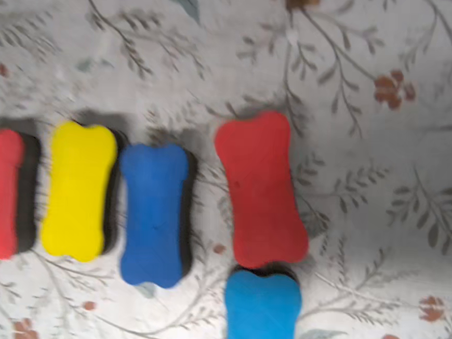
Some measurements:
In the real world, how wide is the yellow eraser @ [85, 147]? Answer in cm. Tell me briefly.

A gripper closing on the yellow eraser @ [85, 147] needs an opening of about 3.3cm.

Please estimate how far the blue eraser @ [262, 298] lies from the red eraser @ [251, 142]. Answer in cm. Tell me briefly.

Straight-line distance, the blue eraser @ [262, 298] to the red eraser @ [251, 142]: 7.3cm.

